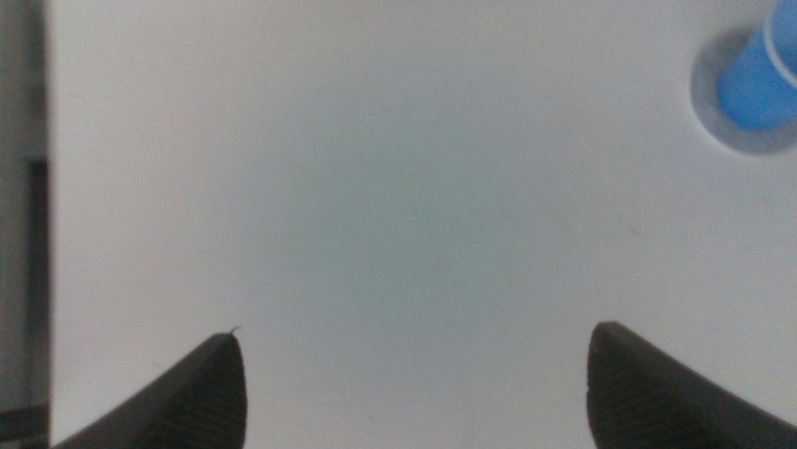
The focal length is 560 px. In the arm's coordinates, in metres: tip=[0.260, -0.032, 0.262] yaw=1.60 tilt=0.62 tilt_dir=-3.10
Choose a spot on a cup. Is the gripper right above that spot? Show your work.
Cup: at (760, 86)
Going straight down, the gripper lands at: (418, 362)
Error right in the image ≈ 0.219 m
Error up in the image ≈ 0.155 m
Image right, in the arm's axes = (cos(yaw), sin(yaw)) = (cos(1.60), sin(1.60)) = (-0.029, 1.000)
Image up, in the arm's axes = (-sin(yaw), cos(yaw)) = (-1.000, -0.029)
Move = error right × image right + error up × image up = 0.219 × (-0.029, 1.000) + 0.155 × (-1.000, -0.029) = (-0.161, 0.215) m
Target = tip + move = (0.260, -0.032) + (-0.161, 0.215) = (0.099, 0.183) m
Distance to move = √((-0.161)² + 0.215²) = 0.269 m
Lined up (within 0.02 m)? 0.269 ≥ 0.02, so no
